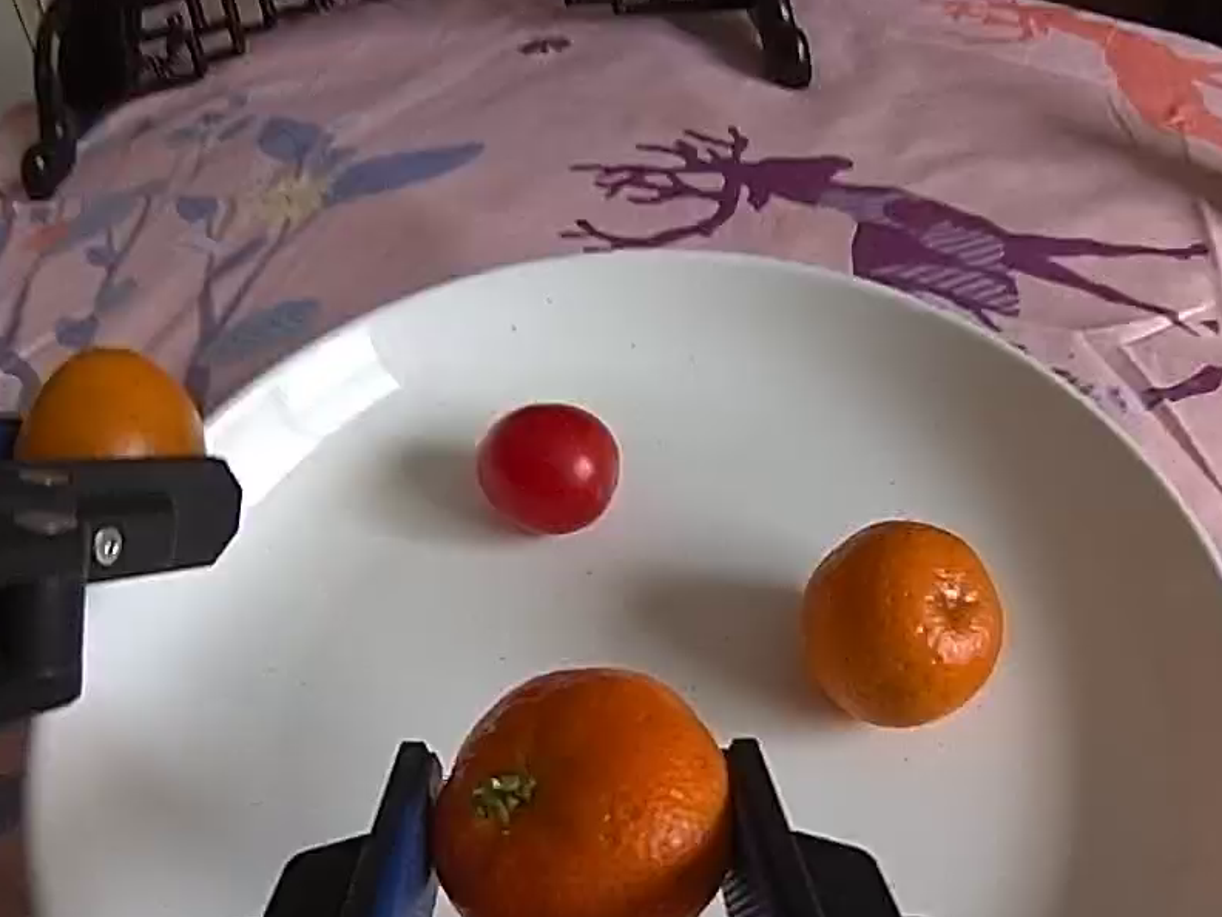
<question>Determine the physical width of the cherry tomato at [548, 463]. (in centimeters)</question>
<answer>3.2 cm</answer>
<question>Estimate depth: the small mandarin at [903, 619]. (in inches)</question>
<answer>6.6 in</answer>
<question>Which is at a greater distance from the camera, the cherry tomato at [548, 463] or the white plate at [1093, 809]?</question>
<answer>the cherry tomato</answer>
